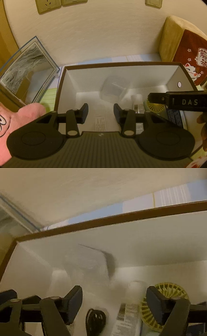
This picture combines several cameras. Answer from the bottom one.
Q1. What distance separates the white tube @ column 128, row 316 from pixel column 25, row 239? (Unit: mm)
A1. 202

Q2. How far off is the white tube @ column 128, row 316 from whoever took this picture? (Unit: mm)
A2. 227

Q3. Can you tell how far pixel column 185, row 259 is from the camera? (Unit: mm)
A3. 240

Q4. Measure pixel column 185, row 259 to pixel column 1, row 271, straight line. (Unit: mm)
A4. 287

